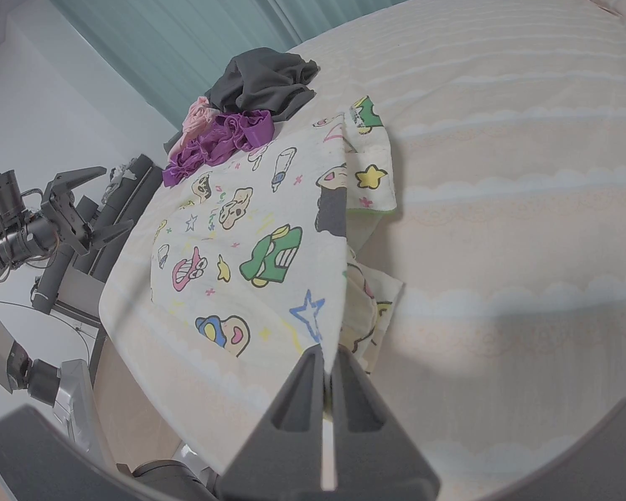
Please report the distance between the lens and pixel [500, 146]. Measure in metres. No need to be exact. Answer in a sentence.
Looking through the camera, pixel [500, 146] is about 0.12 metres away.

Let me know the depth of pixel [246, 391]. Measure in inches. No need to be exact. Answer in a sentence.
The distance between the lens and pixel [246, 391] is 5 inches.

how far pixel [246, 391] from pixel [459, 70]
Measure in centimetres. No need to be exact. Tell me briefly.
Straight-line distance, pixel [246, 391] to pixel [459, 70]: 39 centimetres.

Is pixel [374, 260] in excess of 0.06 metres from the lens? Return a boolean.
True

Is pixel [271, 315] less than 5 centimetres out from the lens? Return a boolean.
False

